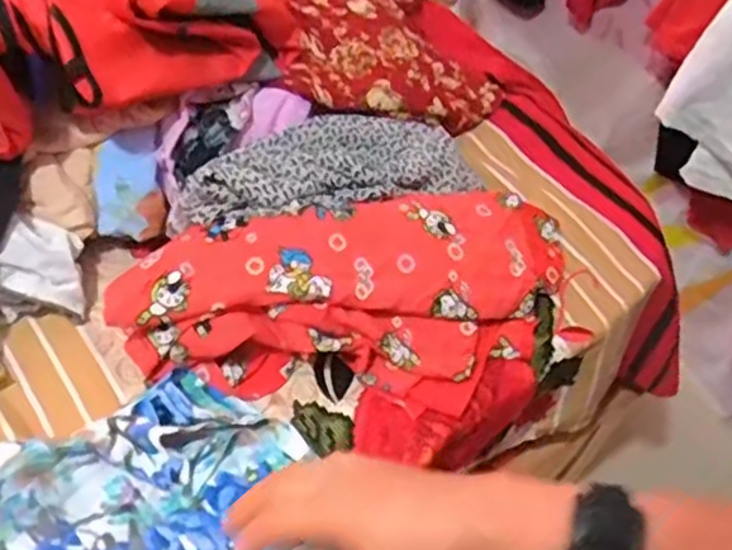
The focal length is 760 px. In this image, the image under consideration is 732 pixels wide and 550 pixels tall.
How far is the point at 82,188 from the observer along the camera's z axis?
585 millimetres

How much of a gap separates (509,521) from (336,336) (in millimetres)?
203

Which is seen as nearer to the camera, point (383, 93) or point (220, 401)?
point (220, 401)

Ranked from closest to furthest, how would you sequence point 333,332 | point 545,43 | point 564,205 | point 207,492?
point 207,492, point 333,332, point 564,205, point 545,43

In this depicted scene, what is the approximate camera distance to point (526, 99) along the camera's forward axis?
0.748 m

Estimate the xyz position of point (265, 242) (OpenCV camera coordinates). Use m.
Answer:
(-0.072, -0.023, 0.544)

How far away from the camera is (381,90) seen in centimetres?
64.8

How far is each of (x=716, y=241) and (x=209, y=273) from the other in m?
0.739

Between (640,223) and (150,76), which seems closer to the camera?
(150,76)

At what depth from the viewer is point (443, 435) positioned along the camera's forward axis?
0.550 metres

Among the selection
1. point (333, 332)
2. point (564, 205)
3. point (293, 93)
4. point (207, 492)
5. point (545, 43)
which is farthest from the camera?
point (545, 43)

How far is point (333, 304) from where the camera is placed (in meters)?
0.545

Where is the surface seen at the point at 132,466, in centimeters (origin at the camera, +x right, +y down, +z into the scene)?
(-15.1, 12.4, 49.2)

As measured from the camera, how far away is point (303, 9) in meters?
0.674

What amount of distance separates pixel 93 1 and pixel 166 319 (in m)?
0.237

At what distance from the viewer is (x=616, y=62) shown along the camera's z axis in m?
1.023

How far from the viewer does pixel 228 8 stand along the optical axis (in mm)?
559

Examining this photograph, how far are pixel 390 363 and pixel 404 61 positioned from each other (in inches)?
10.80

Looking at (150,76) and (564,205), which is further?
(564,205)

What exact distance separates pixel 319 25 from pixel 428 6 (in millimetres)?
188

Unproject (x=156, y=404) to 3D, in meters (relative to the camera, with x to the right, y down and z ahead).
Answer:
(-0.140, 0.086, 0.508)

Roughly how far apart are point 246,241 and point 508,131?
31.4cm

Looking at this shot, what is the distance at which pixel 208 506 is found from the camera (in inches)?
19.44
